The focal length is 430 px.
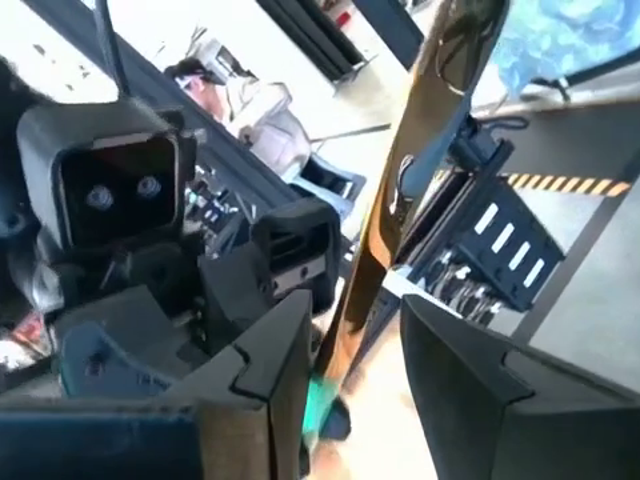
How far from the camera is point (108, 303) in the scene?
5.48 inches

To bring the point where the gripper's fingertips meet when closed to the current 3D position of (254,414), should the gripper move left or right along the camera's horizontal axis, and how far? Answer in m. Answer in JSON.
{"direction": "left", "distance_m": 0.018}

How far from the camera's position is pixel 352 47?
17.295 ft

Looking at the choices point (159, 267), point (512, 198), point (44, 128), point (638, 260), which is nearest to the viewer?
point (44, 128)

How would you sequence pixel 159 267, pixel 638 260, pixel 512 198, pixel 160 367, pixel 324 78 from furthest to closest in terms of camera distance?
pixel 324 78 > pixel 638 260 > pixel 512 198 > pixel 159 267 > pixel 160 367

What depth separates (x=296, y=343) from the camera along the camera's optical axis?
78 mm

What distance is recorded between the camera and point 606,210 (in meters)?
1.619

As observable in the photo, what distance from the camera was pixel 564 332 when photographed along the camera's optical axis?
1421 mm

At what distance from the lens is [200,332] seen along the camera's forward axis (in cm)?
17.2

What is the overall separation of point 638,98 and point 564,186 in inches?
20.38

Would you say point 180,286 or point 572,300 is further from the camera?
point 572,300

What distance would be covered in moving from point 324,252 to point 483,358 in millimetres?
147

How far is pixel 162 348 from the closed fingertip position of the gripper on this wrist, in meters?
0.066

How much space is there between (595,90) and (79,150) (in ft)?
8.769

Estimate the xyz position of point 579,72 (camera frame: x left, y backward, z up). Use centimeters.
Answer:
(-146.5, -242.4, 94.6)

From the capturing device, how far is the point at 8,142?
0.184 metres

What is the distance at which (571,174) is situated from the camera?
1.895m

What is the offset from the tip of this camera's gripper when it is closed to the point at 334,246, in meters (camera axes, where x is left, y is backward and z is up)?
(0.003, -0.108, 0.017)

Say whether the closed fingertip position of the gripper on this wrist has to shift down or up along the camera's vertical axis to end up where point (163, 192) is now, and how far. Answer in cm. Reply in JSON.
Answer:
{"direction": "up", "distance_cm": 4.0}

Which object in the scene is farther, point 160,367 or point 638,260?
point 638,260

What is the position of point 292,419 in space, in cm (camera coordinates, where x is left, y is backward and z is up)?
(0.5, -7.5, -3.1)

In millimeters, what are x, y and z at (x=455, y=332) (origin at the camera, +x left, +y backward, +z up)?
(-25, -81, -17)

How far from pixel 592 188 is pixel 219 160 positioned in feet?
5.701

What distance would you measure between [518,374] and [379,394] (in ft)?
1.584

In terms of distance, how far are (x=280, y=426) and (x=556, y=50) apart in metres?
2.947

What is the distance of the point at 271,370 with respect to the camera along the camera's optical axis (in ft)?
0.220

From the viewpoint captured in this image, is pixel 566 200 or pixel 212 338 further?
pixel 566 200
